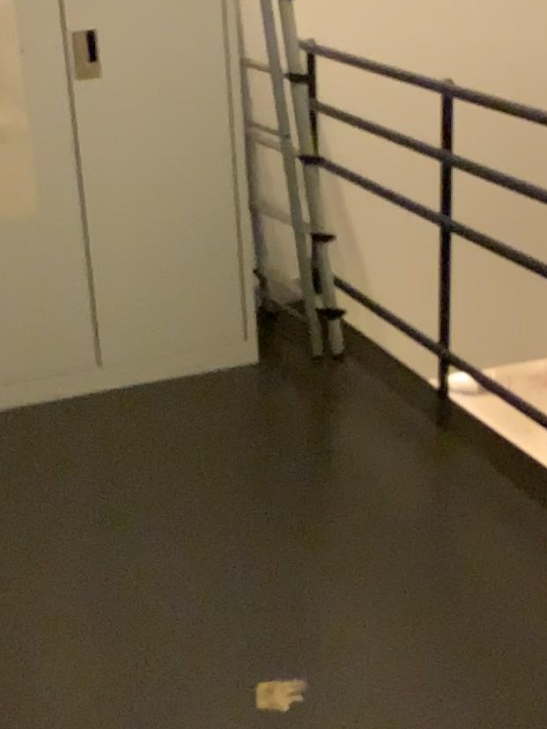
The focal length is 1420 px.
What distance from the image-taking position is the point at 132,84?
3922 millimetres

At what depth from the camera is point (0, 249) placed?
12.9 ft

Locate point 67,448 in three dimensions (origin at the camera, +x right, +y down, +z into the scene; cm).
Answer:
(-56, 23, 380)

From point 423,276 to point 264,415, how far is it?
60 cm

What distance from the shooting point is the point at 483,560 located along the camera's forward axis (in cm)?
313

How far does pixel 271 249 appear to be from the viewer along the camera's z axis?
4.26m

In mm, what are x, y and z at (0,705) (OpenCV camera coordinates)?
(-515, 644, 2680)

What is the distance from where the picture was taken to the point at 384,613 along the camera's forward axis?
2936mm

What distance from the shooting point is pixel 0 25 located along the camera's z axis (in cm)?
372

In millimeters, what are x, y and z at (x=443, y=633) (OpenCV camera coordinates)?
(337, 534, 2856)

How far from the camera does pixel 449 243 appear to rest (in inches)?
152

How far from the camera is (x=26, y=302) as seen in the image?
13.2 ft

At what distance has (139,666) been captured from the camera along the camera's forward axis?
2.79 metres
